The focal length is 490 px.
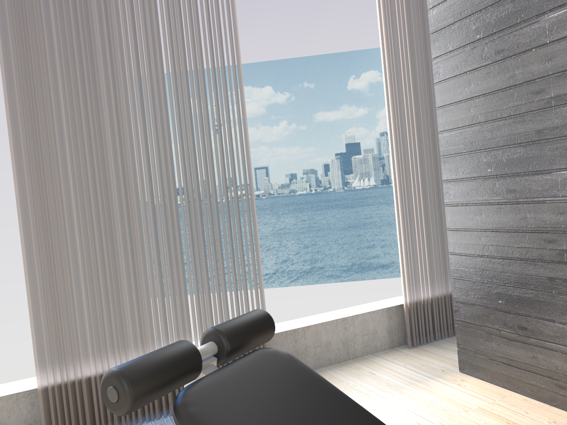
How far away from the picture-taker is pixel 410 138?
3.05 meters

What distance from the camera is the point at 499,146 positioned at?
222cm

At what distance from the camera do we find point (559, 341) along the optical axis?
6.73 ft

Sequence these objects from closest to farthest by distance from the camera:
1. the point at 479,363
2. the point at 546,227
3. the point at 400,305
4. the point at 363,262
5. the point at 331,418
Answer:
1. the point at 331,418
2. the point at 546,227
3. the point at 479,363
4. the point at 400,305
5. the point at 363,262

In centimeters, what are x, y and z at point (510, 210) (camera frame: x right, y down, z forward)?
(102, -1, 220)

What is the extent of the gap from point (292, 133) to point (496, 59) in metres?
29.8

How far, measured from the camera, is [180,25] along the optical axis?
7.98 feet

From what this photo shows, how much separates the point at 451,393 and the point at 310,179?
29.6 meters

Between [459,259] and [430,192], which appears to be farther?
[430,192]

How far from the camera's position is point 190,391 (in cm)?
87

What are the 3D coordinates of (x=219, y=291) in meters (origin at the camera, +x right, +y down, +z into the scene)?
(-0.33, 0.41, 2.53)

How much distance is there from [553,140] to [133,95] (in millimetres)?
1867

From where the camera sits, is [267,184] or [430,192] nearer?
[430,192]

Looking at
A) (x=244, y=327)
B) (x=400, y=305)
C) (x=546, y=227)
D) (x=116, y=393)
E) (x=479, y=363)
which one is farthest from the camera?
(x=400, y=305)

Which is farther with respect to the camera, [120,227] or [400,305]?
[400,305]

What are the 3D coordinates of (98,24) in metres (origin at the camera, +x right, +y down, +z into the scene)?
(-0.85, -0.87, 2.27)

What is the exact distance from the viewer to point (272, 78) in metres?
31.7

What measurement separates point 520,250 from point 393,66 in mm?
1397

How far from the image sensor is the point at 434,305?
123 inches

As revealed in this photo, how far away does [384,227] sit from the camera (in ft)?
103

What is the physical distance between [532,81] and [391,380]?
159 cm

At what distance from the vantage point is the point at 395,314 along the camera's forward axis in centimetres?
308

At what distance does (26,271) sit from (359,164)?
30.1m
